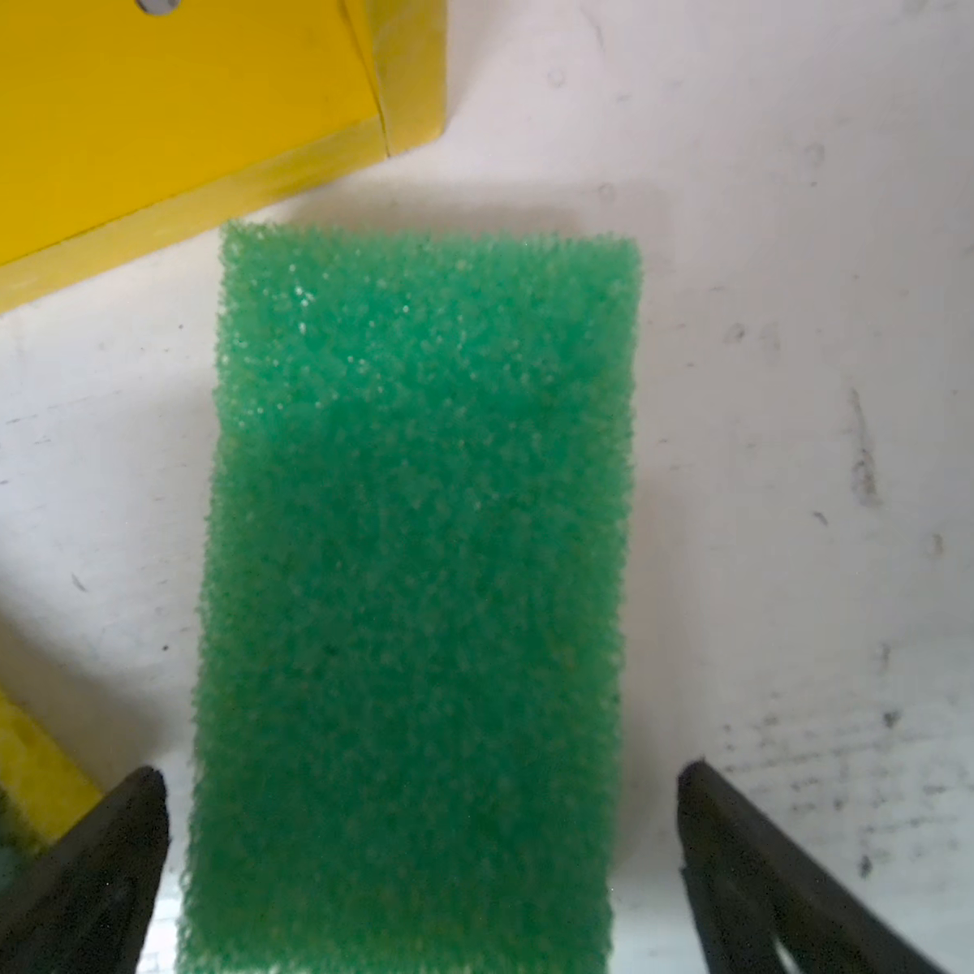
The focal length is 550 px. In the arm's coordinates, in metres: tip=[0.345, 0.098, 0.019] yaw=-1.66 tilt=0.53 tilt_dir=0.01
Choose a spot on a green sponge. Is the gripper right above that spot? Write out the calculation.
Green sponge: at (411, 674)
Spot straight below the gripper: (420, 765)
Gap right in the picture: about 0.000 m
Gap up in the picture: about 0.023 m
Picture right, in the arm's axes = (cos(yaw), sin(yaw)) = (cos(-1.66), sin(-1.66)) = (-0.089, -0.996)
Picture up, in the arm's axes = (-sin(yaw), cos(yaw)) = (0.996, -0.089)
Move = gap right * picture right + gap up * picture up = 0.000 * (-0.089, -0.996) + 0.023 * (0.996, -0.089) = (0.023, -0.002) m
Goal = tip + move = (0.345, 0.098) + (0.023, -0.002) = (0.368, 0.096) m
Length of the move = sqrt(0.023^2 + (-0.002)^2) = 0.023 m
Lined up (within 0.02 m)? 0.023 >= 0.02, so no
